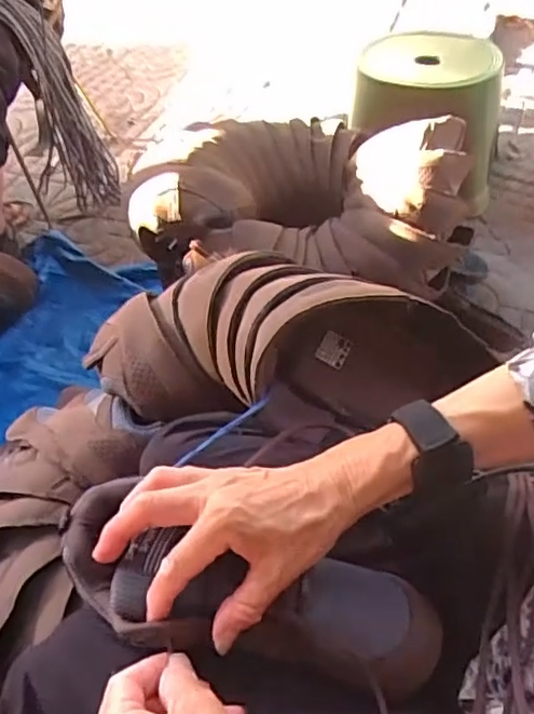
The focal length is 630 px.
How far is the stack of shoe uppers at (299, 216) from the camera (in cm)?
76.4
